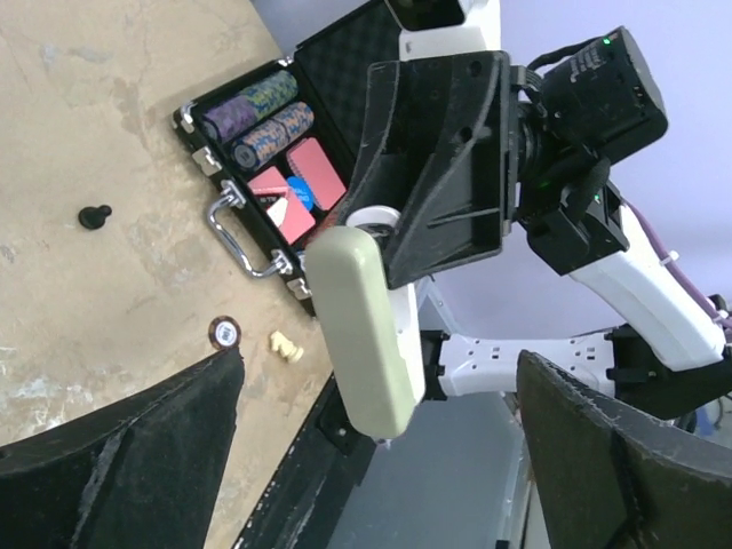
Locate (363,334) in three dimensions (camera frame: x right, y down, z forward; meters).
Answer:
(-0.001, 0.025, 0.206)

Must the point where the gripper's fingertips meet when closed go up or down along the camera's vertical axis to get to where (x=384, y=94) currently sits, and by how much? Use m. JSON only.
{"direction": "up", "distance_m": 0.121}

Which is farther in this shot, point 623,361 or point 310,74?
point 310,74

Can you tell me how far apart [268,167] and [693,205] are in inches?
23.74

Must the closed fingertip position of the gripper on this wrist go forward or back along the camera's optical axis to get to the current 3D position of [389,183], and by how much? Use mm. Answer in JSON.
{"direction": "forward", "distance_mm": 102}

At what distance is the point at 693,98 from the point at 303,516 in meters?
0.710

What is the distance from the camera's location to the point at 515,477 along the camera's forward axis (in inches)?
39.69

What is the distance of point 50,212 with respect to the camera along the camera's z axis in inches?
17.26

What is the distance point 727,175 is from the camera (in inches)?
25.20

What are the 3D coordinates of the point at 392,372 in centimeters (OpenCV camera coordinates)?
(1.2, 4.3, 21.4)

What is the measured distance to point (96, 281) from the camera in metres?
0.454

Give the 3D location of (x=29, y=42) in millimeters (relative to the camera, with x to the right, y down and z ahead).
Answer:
(-296, -204, 457)

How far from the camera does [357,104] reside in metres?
0.710

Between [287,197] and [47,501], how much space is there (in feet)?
1.901

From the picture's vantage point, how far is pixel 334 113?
2.360ft

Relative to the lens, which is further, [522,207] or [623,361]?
[623,361]

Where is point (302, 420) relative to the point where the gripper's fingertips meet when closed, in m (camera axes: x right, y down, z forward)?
(-0.080, 0.152, 0.455)

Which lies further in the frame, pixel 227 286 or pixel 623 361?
pixel 227 286

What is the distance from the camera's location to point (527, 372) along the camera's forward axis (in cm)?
13.1

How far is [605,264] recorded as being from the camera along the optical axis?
37.0 centimetres

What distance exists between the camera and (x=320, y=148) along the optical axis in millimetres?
713

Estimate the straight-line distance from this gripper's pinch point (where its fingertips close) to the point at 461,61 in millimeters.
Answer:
160

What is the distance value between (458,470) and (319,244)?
75.5cm

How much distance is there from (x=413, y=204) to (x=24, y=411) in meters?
0.354

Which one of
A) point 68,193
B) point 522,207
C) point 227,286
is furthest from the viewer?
point 227,286

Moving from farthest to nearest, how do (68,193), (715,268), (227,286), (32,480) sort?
(715,268) → (227,286) → (68,193) → (32,480)

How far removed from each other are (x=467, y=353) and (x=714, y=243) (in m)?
0.445
